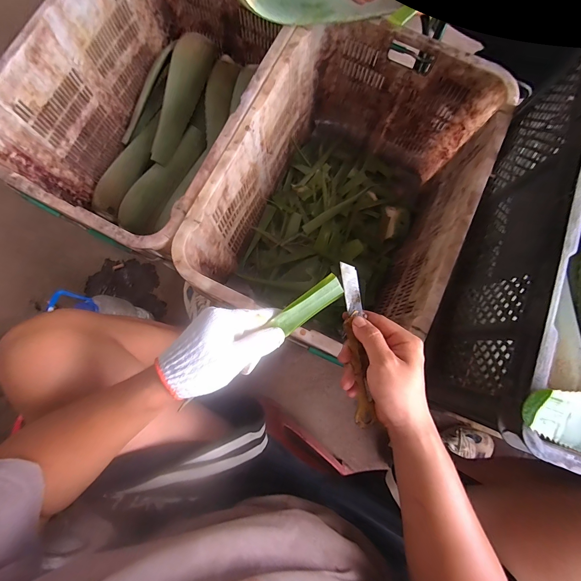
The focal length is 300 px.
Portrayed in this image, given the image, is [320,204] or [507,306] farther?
[320,204]

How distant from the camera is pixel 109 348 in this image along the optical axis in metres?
0.417

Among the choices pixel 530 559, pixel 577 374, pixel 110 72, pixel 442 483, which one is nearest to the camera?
pixel 442 483

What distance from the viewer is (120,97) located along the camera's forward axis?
2.883ft

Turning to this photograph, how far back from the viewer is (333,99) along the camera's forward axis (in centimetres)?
87.0

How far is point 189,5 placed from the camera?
0.842 meters

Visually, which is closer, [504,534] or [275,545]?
[275,545]

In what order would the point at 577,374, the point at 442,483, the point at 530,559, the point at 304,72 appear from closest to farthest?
the point at 442,483, the point at 530,559, the point at 577,374, the point at 304,72

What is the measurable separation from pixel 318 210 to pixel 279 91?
30.3 centimetres

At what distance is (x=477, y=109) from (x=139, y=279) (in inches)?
38.99

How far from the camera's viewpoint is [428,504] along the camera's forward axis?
0.972 feet

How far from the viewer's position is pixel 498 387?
1.311 feet

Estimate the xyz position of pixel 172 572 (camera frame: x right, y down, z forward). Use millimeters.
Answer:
(-93, 223, 239)

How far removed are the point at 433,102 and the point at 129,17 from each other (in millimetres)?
823

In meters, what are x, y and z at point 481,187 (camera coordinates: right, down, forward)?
(0.364, -0.197, 0.577)

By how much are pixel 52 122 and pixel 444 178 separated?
98.2cm

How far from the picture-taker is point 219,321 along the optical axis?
0.304 metres

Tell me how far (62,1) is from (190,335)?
84.4cm

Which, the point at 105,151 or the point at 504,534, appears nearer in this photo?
the point at 504,534

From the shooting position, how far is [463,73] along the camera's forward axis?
0.665 meters

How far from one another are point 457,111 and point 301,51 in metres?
0.401

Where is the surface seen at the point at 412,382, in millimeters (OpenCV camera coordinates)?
(120, 90, 298)

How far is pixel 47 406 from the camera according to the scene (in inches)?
13.55
